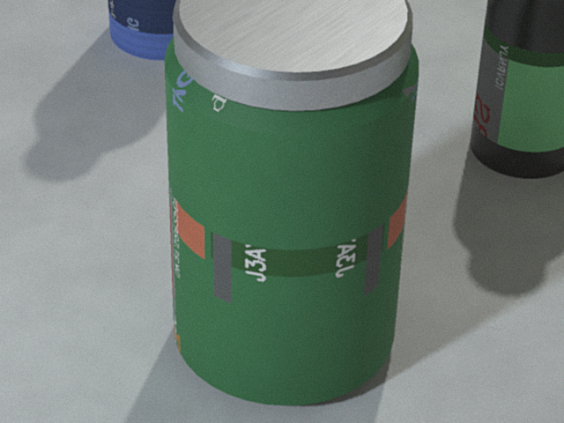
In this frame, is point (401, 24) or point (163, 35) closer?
point (401, 24)

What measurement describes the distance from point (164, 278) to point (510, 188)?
16.0 cm

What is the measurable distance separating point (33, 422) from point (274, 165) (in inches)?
5.66

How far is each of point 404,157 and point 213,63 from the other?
0.078 meters

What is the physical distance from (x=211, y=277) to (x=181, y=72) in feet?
0.245

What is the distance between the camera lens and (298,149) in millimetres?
471

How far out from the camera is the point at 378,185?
0.495 m

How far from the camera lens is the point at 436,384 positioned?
562 mm

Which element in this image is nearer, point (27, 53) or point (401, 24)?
point (401, 24)

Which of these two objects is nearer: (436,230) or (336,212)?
(336,212)

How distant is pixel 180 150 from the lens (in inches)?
19.58

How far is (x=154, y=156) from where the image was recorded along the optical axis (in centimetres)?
66.9

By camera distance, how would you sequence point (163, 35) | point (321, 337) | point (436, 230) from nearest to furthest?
point (321, 337) < point (436, 230) < point (163, 35)

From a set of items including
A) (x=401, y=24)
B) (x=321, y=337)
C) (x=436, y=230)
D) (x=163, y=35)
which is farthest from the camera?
(x=163, y=35)

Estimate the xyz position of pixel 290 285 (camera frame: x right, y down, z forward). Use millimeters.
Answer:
(3, 25, 507)

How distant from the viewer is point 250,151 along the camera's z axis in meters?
0.474

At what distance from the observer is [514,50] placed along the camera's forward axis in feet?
2.048

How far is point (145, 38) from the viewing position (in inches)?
28.41

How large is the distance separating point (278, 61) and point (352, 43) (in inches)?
1.01

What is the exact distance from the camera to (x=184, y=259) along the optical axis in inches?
20.72

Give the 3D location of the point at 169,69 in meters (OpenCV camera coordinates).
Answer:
(-0.037, -0.047, 0.492)

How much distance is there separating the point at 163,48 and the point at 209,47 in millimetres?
259

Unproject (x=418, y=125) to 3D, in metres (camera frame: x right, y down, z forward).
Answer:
(0.063, -0.040, 0.691)
